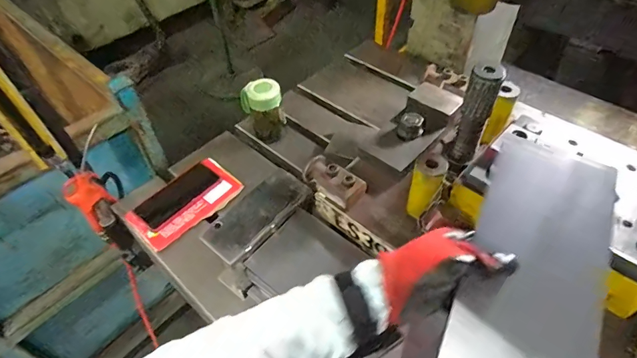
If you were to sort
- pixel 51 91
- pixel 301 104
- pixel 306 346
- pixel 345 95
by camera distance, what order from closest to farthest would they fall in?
pixel 306 346 < pixel 301 104 < pixel 345 95 < pixel 51 91

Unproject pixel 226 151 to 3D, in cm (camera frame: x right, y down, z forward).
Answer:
(-20.6, -6.2, 88.8)

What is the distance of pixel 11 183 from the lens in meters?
0.855

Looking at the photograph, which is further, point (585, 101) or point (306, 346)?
point (585, 101)

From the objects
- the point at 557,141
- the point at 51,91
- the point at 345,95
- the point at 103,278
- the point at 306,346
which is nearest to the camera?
the point at 306,346

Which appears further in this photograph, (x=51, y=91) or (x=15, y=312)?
(x=51, y=91)

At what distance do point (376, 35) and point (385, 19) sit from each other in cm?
5.5

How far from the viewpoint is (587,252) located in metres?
0.367

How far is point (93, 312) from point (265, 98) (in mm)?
963

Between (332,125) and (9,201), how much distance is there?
29.06 inches

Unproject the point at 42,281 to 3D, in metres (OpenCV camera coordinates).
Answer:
(-0.760, 0.282, 1.089)

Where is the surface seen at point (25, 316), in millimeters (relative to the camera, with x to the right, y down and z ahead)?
(-803, 376, 1085)

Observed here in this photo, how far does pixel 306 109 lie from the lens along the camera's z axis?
0.871 meters

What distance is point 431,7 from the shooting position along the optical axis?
935 mm

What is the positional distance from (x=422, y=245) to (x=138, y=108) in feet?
2.824

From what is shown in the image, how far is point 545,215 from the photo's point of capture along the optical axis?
395 mm

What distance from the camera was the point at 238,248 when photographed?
1.810ft

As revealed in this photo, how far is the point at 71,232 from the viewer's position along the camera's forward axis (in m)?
1.073

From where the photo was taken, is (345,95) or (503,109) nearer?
(503,109)

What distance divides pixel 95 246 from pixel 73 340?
0.340 metres

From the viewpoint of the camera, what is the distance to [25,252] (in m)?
1.007

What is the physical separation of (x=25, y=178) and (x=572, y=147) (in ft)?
3.427

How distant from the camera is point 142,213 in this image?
2.503ft
